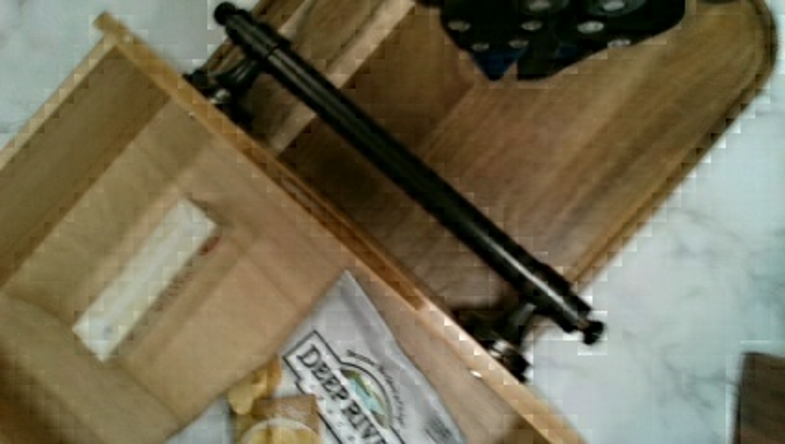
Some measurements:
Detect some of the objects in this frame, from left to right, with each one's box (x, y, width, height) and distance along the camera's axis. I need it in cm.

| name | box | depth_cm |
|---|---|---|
| wooden drawer | [0, 15, 579, 429] | 40.6 |
| white rectangular block | [74, 200, 144, 161] | 37.4 |
| wooden tray | [250, 0, 524, 307] | 39.1 |
| snack bag | [274, 272, 191, 172] | 35.5 |

